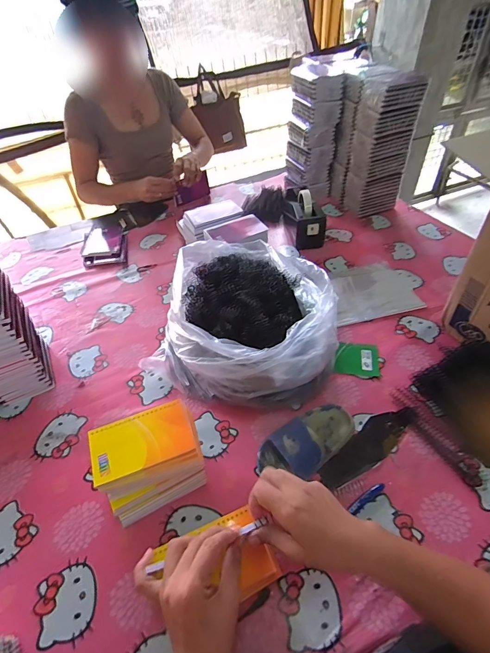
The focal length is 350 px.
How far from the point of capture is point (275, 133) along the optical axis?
6.477 feet

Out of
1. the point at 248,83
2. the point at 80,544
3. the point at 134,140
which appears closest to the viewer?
the point at 80,544

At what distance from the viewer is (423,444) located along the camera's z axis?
0.566 metres

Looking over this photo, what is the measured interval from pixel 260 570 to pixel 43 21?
5.918 ft

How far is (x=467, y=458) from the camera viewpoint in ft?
1.799

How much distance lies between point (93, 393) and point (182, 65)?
5.179ft

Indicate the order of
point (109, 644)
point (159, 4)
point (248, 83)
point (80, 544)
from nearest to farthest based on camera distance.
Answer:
point (109, 644), point (80, 544), point (159, 4), point (248, 83)

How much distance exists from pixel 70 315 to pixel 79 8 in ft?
2.799

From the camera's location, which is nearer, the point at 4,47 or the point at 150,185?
the point at 150,185

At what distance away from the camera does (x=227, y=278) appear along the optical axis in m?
0.646

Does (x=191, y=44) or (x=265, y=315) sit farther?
(x=191, y=44)

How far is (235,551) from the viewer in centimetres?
36.7

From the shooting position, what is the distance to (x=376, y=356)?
0.699 m

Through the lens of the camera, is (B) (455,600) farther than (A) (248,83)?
No

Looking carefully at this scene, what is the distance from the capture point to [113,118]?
114.4cm

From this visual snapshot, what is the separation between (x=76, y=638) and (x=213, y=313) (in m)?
0.464

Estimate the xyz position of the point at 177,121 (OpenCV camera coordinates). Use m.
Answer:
(-0.249, -0.751, 1.300)

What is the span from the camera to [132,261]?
0.961 metres

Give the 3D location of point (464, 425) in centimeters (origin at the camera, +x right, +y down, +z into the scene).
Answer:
(36.6, 16.5, 59.1)

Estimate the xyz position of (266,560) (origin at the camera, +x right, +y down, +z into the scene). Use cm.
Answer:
(2.6, 27.8, 42.2)

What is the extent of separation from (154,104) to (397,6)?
4.473 ft

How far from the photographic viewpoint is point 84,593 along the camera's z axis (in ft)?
1.496

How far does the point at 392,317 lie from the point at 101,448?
629 mm
